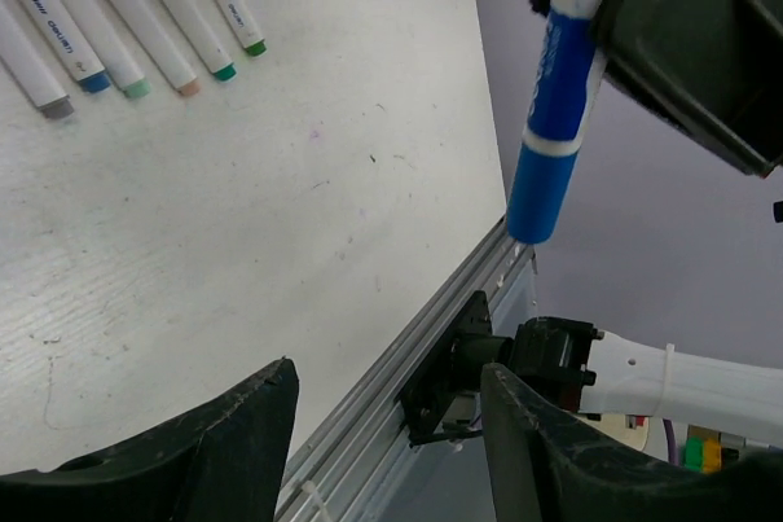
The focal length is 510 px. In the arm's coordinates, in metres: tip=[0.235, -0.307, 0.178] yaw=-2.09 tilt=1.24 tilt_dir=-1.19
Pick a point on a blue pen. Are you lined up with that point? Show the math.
Blue pen: pixel (571, 70)
Spot straight below the gripper: (81, 342)
Offset right in the picture ≈ -0.013 m (measured in the arm's xy plane; from this camera angle, the point appears right of the landing spot)
Offset up in the picture ≈ 0.071 m
Picture right, in the arm's axes = (cos(yaw), sin(yaw)) = (cos(-2.09), sin(-2.09)) = (-0.496, -0.868)
Picture up, in the arm's axes = (-sin(yaw), cos(yaw)) = (0.868, -0.496)
Move = offset right · picture right + offset up · picture up = -0.013 · (-0.496, -0.868) + 0.071 · (0.868, -0.496) = (0.068, -0.024) m
New position = tip + move = (0.235, -0.307) + (0.068, -0.024) = (0.303, -0.331) m
Distance to move = √(0.068² + (-0.024)²) = 0.072 m
Lined up (within 0.02 m)? 0.072 ≥ 0.02, so no
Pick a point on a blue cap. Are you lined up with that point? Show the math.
Blue cap: pixel (96, 83)
Spot straight below the gripper: (81, 342)
Offset right in the picture ≈ 0.003 m
Offset up in the picture ≈ 0.114 m
Picture right, in the arm's axes = (cos(yaw), sin(yaw)) = (cos(-2.09), sin(-2.09)) = (-0.496, -0.868)
Picture up, in the arm's axes = (-sin(yaw), cos(yaw)) = (0.868, -0.496)
Move = offset right · picture right + offset up · picture up = 0.003 · (-0.496, -0.868) + 0.114 · (0.868, -0.496) = (0.097, -0.059) m
New position = tip + move = (0.235, -0.307) + (0.097, -0.059) = (0.332, -0.366) m
Distance to move = √(0.097² + (-0.059)²) = 0.114 m
Lined up (within 0.02 m)? 0.114 ≥ 0.02, so no
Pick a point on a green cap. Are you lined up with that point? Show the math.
Green cap: pixel (254, 51)
Spot straight below the gripper: (81, 342)
Offset right in the picture ≈ 0.096 m
Offset up in the picture ≈ 0.166 m
Picture right, in the arm's axes = (cos(yaw), sin(yaw)) = (cos(-2.09), sin(-2.09)) = (-0.496, -0.868)
Picture up, in the arm's axes = (-sin(yaw), cos(yaw)) = (0.868, -0.496)
Move = offset right · picture right + offset up · picture up = 0.096 · (-0.496, -0.868) + 0.166 · (0.868, -0.496) = (0.096, -0.166) m
New position = tip + move = (0.235, -0.307) + (0.096, -0.166) = (0.331, -0.473) m
Distance to move = √(0.096² + (-0.166)²) = 0.192 m
Lined up (within 0.02 m)? 0.192 ≥ 0.02, so no
